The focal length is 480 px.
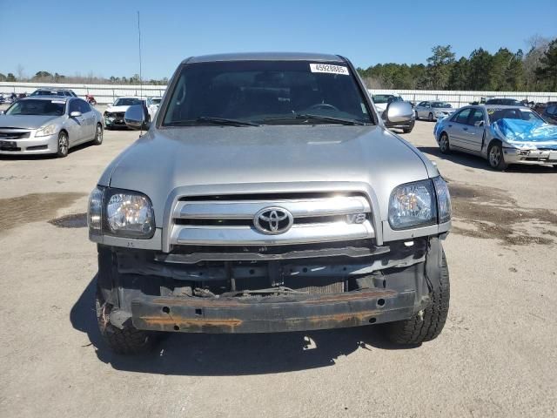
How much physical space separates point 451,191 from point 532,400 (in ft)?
22.0

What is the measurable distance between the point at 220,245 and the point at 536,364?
2.22 meters

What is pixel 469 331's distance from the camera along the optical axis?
3576mm

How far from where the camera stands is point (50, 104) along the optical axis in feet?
44.9

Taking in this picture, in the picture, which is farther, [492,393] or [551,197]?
[551,197]

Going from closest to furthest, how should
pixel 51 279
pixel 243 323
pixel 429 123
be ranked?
pixel 243 323, pixel 51 279, pixel 429 123

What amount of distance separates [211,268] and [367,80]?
76.7m

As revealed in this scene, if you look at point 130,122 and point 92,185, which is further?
point 92,185

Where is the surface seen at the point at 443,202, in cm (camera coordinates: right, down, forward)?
(95, -4, 277)

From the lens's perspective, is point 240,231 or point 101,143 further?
point 101,143

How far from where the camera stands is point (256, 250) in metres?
2.57

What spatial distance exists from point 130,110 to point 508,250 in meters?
4.41

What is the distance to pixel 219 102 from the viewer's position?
3871 mm

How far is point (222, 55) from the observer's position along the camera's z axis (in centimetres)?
451

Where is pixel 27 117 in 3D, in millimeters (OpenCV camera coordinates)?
(-6712, -2454, 12867)

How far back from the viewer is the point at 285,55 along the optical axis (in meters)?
4.40

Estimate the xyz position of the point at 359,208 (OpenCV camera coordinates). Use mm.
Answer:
(435, -2, 2576)

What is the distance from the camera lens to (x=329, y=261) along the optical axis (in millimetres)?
2654

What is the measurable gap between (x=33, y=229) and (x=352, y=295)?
5274mm

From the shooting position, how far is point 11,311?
3957 mm

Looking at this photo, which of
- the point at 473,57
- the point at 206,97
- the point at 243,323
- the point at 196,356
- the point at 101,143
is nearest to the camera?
the point at 243,323

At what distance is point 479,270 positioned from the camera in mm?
4887

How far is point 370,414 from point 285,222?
46.2 inches
